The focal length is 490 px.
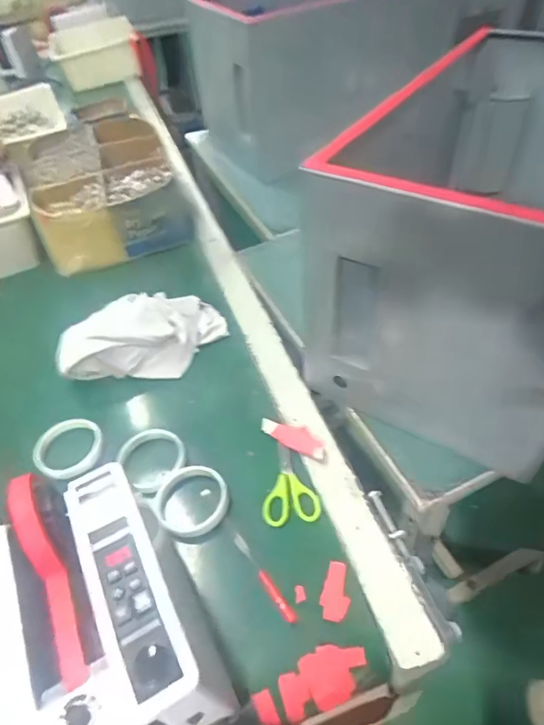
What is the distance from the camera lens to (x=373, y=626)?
462 millimetres

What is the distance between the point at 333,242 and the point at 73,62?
196.4cm

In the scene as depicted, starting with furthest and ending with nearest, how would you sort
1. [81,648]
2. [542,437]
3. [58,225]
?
[58,225], [542,437], [81,648]

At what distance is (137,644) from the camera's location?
13.54 inches

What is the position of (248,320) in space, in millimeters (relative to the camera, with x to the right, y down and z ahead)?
(-36, -66, 776)

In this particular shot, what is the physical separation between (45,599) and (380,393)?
0.407 metres

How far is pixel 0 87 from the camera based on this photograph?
1.843m

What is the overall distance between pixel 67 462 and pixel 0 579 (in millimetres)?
281

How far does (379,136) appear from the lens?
0.637m

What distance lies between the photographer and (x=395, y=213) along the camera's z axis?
43.2 cm

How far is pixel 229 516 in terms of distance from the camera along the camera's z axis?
55.1cm

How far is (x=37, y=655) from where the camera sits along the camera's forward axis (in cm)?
36.0

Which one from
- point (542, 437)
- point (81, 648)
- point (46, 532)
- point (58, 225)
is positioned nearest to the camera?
point (81, 648)

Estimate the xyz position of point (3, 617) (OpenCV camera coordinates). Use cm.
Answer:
(-20.5, 19.5, 37.1)

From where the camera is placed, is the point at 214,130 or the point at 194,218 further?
the point at 214,130

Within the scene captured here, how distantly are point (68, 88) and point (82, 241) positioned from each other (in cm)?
129.3

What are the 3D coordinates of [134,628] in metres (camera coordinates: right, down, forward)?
(-0.100, 0.194, 0.350)

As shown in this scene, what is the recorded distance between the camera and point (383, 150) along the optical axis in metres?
0.677

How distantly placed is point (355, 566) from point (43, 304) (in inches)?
28.35

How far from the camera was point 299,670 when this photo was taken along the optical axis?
0.445 metres

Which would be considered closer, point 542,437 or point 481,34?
point 542,437

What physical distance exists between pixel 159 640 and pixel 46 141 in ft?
3.604

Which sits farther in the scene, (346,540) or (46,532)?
(346,540)
